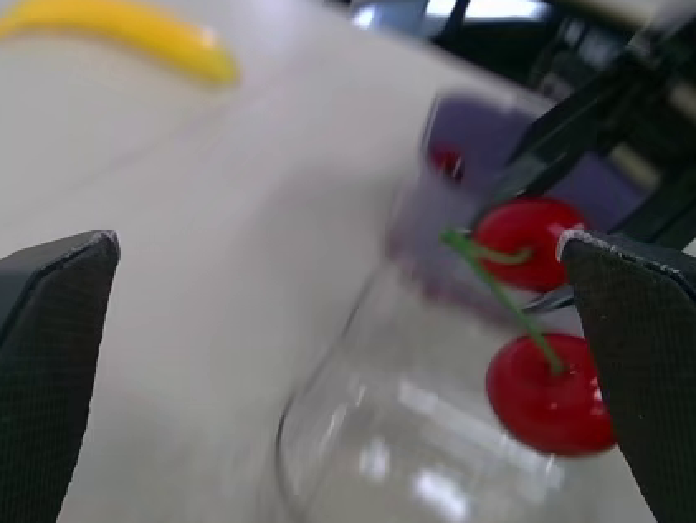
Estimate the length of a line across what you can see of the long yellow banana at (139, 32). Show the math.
Physical size ≈ 16.5 cm
Opposite edges: (14, 7), (228, 51)
Size in the image = √((228 − 14)² + (51 − 7)²) = 218 px
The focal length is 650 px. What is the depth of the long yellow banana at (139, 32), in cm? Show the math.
Distance = focal length × physical size ÷ size in the image = 650 × 16.5 ÷ 218 = 49.2 cm
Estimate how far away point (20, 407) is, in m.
0.066
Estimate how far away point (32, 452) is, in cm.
6.8
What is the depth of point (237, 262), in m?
0.351
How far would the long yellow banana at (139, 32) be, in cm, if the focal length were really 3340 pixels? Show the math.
Distance = focal length × physical size ÷ size in the image = 3340 × 16.5 ÷ 218 = 252.8 cm
